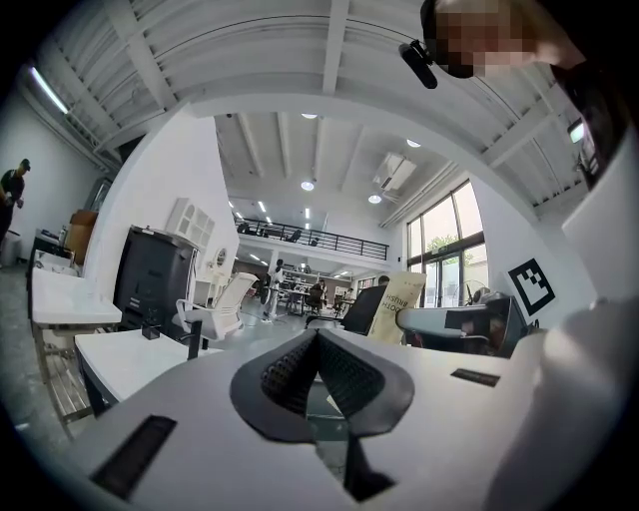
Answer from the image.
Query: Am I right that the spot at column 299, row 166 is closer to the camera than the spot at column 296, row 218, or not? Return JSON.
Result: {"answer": true}
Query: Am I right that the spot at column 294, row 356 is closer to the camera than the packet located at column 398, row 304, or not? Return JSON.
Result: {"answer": true}
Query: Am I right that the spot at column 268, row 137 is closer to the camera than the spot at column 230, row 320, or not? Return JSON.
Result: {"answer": false}
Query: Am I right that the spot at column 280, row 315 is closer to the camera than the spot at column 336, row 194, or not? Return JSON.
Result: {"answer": true}
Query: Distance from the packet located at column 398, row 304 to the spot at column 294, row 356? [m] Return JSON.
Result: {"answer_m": 0.15}
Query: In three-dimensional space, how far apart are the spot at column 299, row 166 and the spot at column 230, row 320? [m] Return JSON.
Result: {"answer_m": 6.76}
